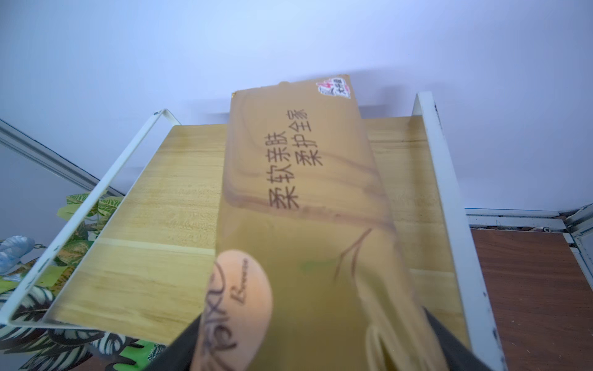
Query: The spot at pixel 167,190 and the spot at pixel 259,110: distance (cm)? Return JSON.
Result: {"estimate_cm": 13.5}
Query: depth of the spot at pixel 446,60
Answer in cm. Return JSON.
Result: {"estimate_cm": 23.2}
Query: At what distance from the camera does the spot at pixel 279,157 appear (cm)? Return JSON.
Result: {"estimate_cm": 9.4}
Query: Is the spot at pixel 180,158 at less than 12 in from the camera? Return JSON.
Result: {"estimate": true}
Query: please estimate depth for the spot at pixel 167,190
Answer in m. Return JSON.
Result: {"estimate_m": 0.195}
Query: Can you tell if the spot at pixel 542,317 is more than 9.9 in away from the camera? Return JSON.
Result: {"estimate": true}
